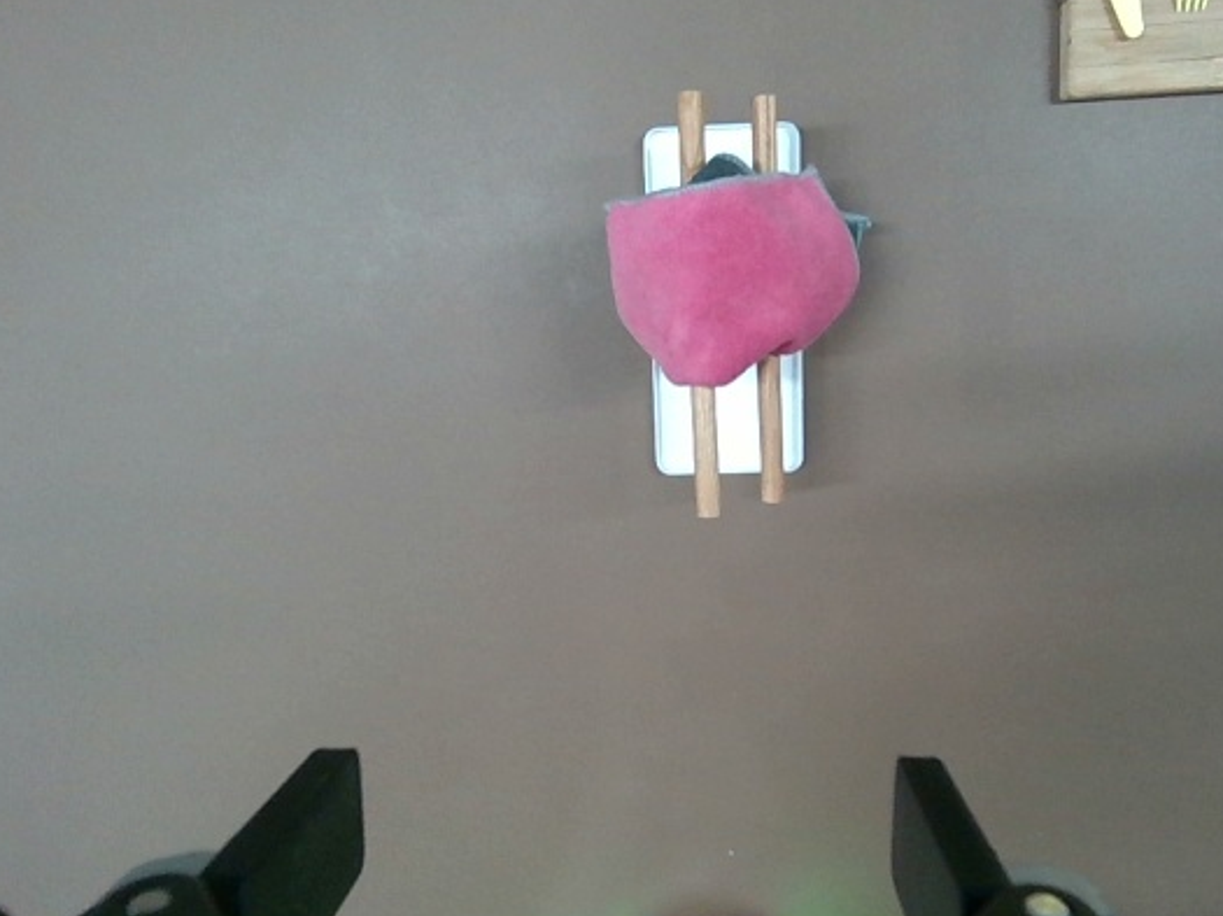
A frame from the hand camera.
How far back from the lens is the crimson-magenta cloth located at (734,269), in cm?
Around 49.5 cm.

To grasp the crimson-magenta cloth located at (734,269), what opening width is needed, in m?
Around 0.102 m.

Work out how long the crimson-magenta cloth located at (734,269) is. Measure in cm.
Around 15.0 cm.

